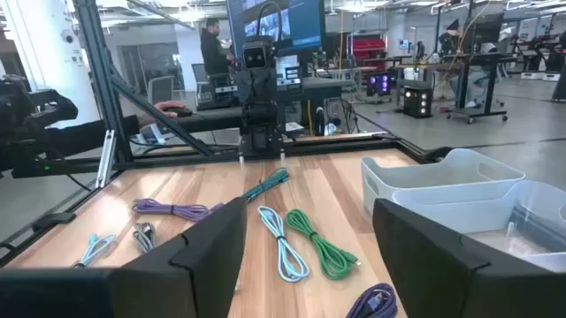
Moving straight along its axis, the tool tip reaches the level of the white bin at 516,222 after 9.3 inches.
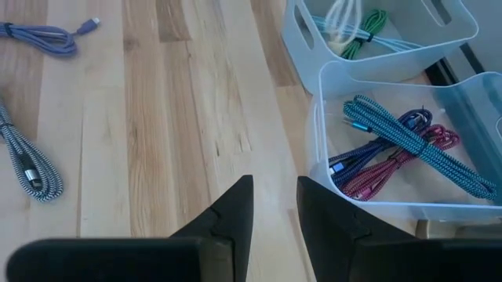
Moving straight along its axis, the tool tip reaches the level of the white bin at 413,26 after 11.5 inches.
